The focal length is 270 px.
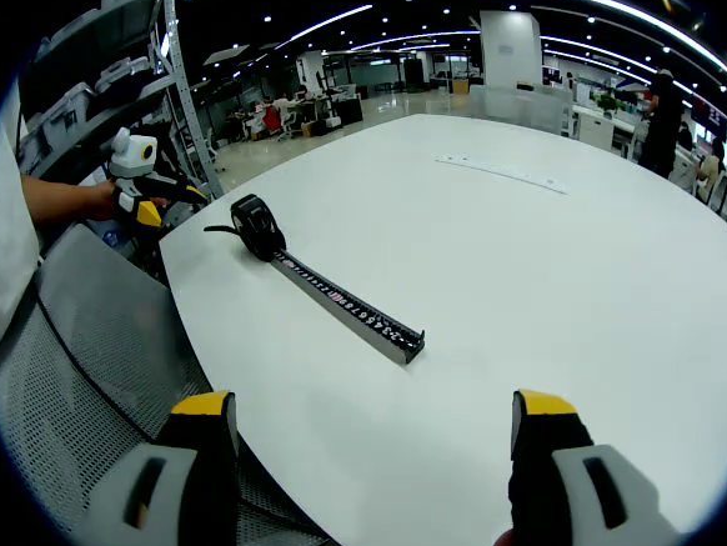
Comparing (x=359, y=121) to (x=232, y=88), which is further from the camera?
(x=232, y=88)

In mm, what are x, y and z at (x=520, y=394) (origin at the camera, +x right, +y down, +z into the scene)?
(67, 53, 91)

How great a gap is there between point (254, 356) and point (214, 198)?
1.036 metres

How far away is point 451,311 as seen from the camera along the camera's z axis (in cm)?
24.4

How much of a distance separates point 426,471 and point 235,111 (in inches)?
271.49

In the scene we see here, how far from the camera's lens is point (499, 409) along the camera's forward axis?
165 millimetres

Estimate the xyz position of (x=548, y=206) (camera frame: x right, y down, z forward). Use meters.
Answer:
(0.305, -0.110, 0.349)

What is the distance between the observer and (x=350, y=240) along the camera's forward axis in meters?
0.362

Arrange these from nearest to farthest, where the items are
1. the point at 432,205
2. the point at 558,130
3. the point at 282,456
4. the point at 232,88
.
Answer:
1. the point at 282,456
2. the point at 432,205
3. the point at 558,130
4. the point at 232,88

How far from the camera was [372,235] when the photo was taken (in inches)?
14.20

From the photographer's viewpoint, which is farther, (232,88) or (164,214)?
(232,88)

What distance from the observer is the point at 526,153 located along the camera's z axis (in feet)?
1.784

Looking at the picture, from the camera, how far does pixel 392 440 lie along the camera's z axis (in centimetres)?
16.6

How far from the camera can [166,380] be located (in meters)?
0.202

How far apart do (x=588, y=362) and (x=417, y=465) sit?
176mm

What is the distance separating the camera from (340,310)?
0.258 m

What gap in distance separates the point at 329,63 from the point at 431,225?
6.649m

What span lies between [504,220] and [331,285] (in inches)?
10.18

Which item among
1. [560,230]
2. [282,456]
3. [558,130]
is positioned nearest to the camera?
[282,456]

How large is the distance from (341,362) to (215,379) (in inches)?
5.42

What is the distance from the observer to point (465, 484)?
0.129 meters

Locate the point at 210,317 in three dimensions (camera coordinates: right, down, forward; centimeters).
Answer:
(-19.6, 5.7, 29.5)

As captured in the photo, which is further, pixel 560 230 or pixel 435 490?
pixel 560 230
